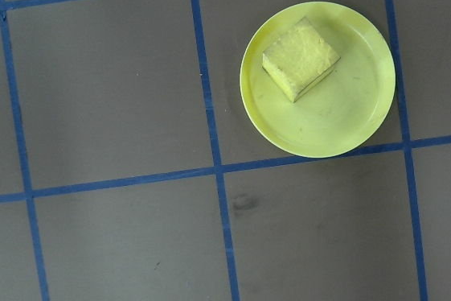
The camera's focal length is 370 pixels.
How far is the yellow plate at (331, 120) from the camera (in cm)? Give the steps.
Real size ≈ 18.4 cm
Edges: (317, 2), (317, 157)
Size in the image = 157 - 2 = 155 px
Depth = focal length × real size / size in the image = 370 × 18.4 / 155 = 43.9 cm
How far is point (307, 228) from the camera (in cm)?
46.9
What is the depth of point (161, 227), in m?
0.471
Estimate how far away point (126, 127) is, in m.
0.465
